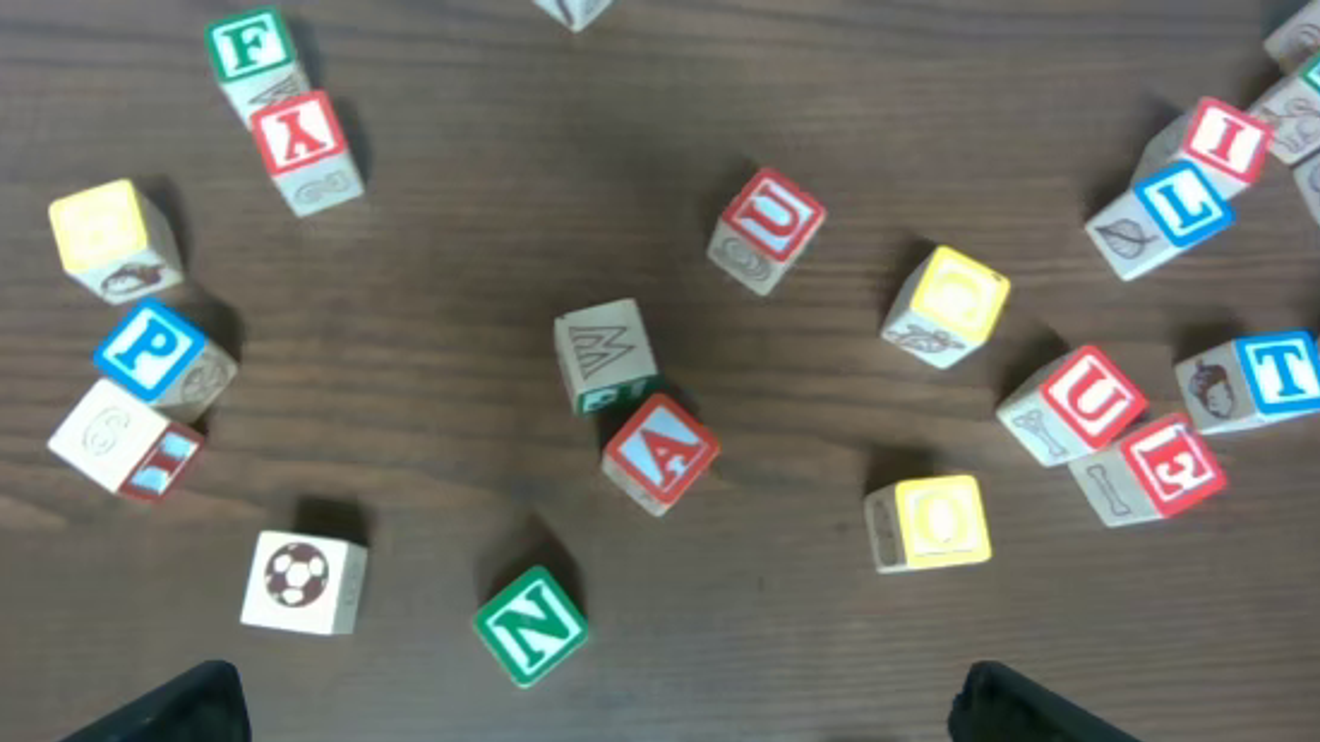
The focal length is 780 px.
Not the length, the width: how wide is the pale block at (308, 567) in cm? Round it.
4cm
Find the true width of the green block at (531, 625). Answer in cm. Round it.
3cm
Would the yellow block at (94, 217) go between two walls 1.8cm apart? True or false?
false
